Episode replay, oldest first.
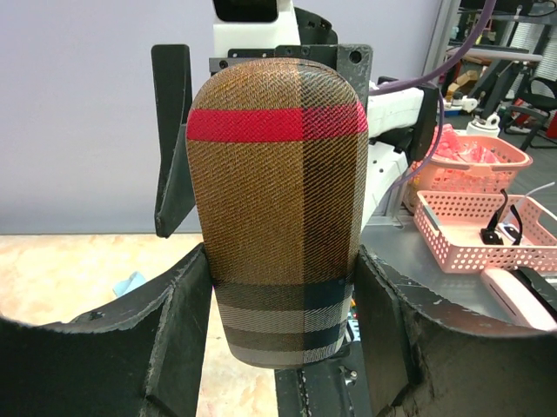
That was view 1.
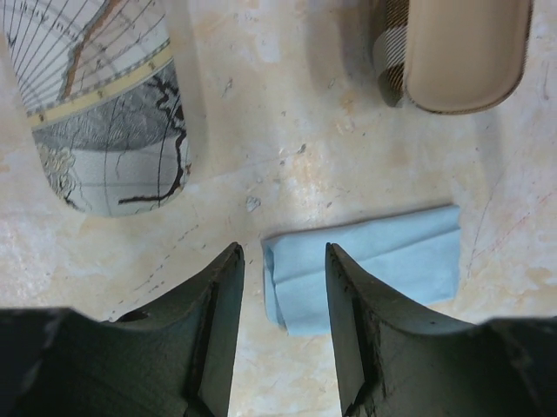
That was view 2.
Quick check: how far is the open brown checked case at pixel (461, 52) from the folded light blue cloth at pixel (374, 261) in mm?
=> 133 mm
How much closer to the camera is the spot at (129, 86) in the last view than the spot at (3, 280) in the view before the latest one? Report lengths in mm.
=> 482 mm
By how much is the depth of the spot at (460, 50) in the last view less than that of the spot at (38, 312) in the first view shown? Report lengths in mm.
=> 375 mm
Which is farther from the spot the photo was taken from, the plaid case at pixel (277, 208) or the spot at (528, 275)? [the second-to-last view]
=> the spot at (528, 275)
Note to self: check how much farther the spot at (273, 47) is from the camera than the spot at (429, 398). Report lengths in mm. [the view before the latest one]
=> 154 mm
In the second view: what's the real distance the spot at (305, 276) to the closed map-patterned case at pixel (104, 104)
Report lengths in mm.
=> 137 mm
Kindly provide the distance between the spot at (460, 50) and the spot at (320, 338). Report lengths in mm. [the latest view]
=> 191 mm
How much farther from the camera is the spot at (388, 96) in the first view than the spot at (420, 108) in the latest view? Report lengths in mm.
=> 237 mm
